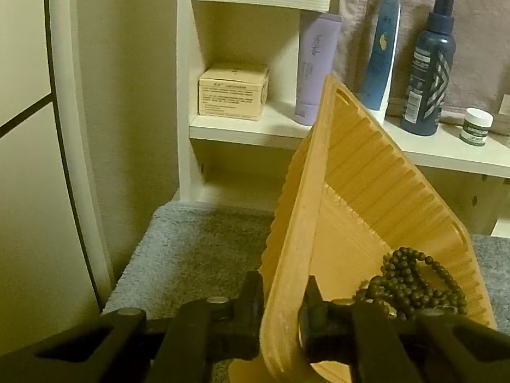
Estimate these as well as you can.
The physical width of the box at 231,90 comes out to 67 mm.
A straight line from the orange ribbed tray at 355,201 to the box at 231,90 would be 160 mm long.
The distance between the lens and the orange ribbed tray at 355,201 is 338 mm.
